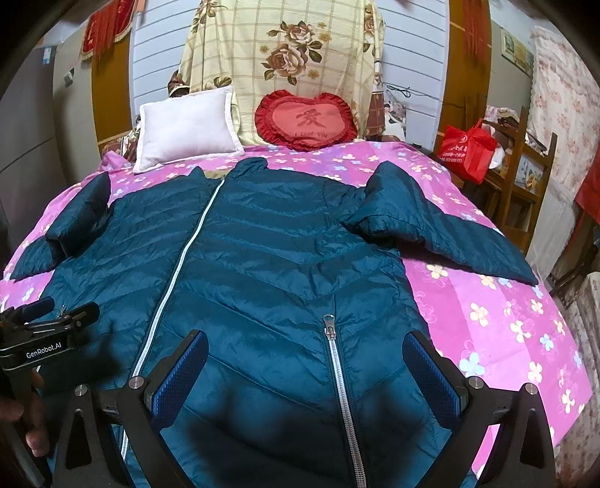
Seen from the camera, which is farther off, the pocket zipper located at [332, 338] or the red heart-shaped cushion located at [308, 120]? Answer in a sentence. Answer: I'd go with the red heart-shaped cushion.
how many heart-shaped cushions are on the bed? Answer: There is one heart-shaped cushion on the bed.
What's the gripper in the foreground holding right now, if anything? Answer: The gripper's jaws are open and it isn't holding anything.
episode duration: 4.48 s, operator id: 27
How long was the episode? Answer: 4.48 s
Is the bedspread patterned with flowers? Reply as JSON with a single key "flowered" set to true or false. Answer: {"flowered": true}
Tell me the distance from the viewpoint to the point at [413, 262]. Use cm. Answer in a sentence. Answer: The depth is 32.1 cm.
